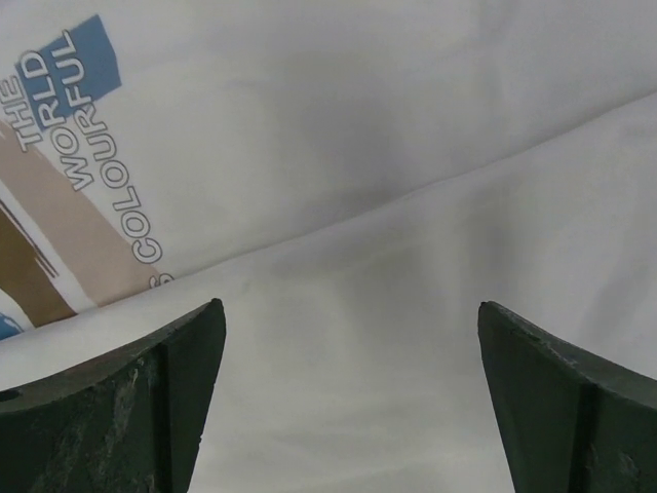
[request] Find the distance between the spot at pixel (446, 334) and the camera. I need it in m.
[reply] 0.170 m from the camera.
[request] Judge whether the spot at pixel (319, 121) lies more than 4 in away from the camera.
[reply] yep
